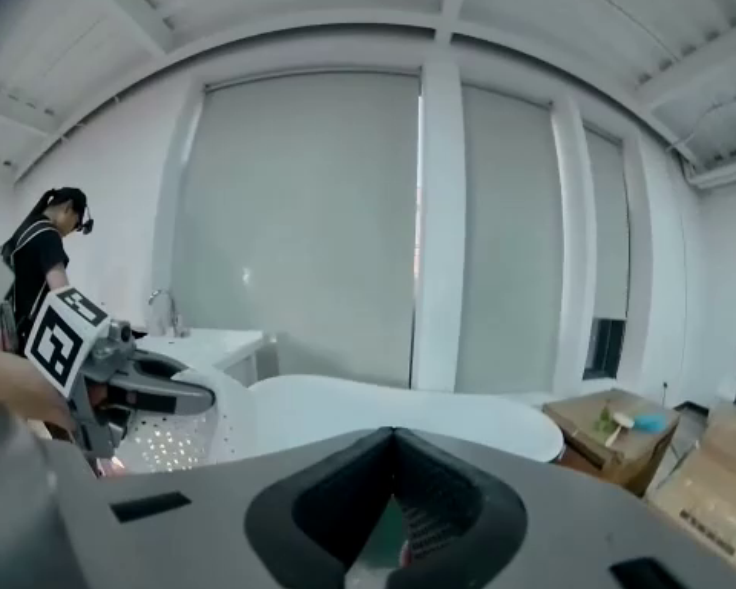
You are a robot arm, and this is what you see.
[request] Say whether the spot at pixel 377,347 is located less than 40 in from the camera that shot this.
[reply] No
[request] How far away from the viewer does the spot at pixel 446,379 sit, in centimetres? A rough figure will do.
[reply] 110
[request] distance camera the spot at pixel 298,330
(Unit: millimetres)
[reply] 1257
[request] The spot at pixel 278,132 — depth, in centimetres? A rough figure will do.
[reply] 119
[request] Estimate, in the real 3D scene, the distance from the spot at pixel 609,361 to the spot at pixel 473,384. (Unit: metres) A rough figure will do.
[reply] 1.27
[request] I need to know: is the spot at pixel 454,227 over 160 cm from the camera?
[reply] No
